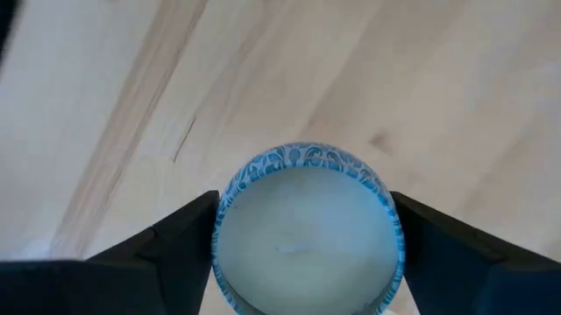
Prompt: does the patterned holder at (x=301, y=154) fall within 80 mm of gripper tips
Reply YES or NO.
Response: YES

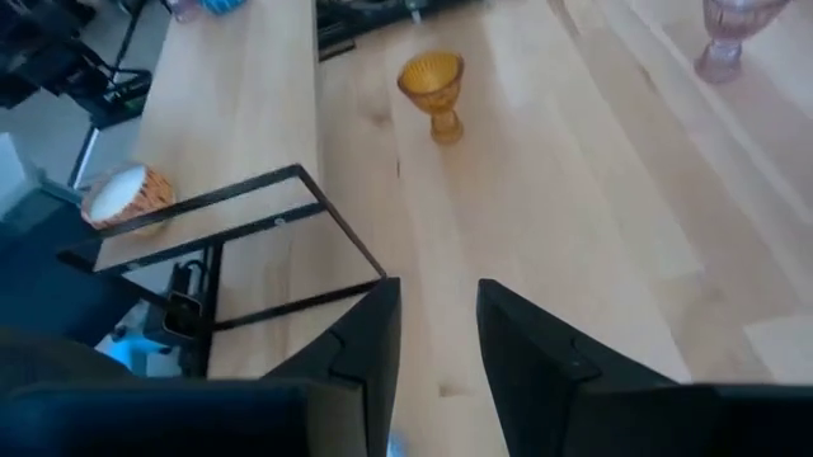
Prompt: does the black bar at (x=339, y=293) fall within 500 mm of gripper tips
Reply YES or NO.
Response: YES

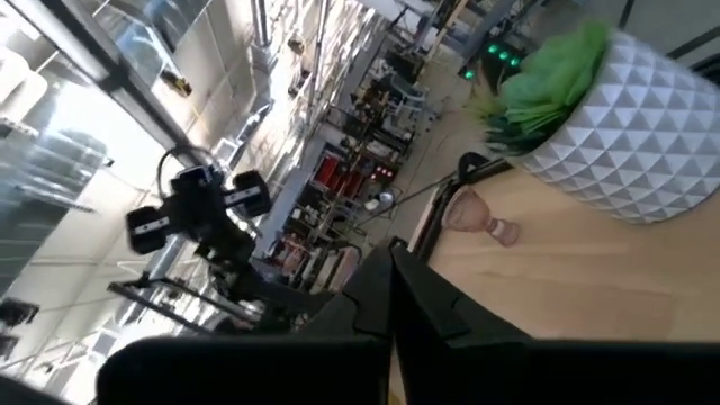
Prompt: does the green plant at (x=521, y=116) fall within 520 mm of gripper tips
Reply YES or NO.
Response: YES

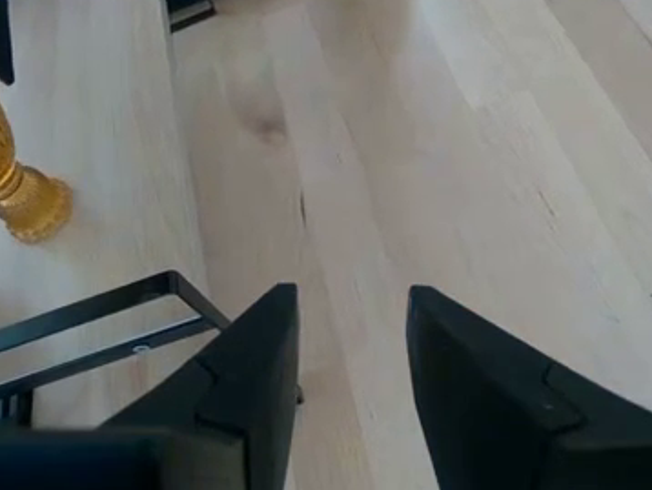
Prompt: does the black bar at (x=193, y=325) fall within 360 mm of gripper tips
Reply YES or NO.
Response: YES

